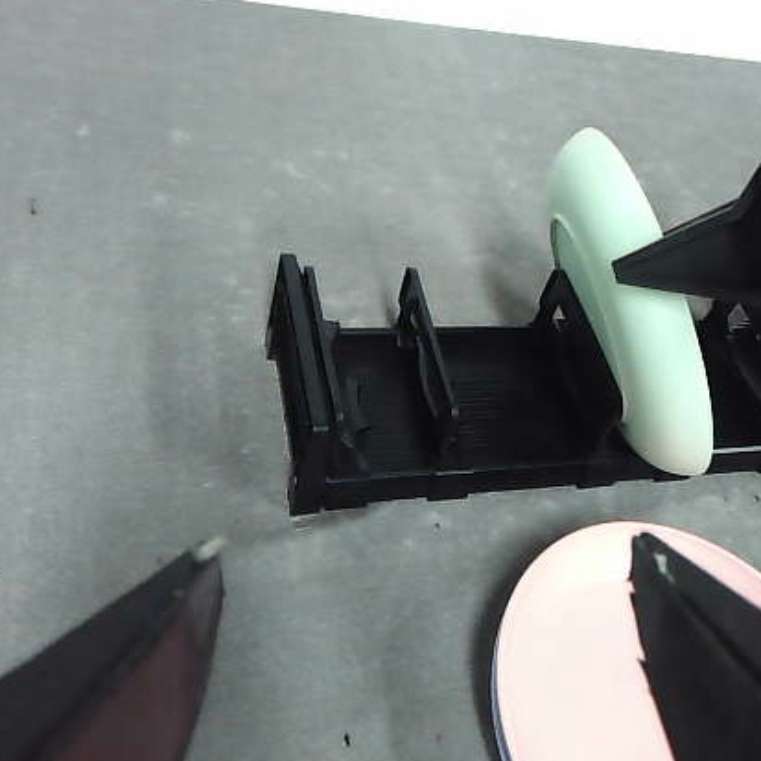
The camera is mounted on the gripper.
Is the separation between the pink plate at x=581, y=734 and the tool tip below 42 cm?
Yes.
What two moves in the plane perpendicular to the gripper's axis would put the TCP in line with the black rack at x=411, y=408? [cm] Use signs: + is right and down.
-1.1, 13.1
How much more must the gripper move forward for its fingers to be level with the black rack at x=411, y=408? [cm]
35.7
